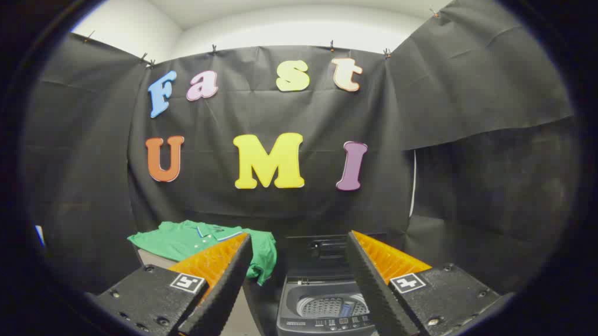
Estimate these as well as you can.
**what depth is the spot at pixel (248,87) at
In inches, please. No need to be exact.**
37

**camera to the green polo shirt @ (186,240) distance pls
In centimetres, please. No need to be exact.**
45

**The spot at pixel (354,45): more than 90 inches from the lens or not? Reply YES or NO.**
NO.

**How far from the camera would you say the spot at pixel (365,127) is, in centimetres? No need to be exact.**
94

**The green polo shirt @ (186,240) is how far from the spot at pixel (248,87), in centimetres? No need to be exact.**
92

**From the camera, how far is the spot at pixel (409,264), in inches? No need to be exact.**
3

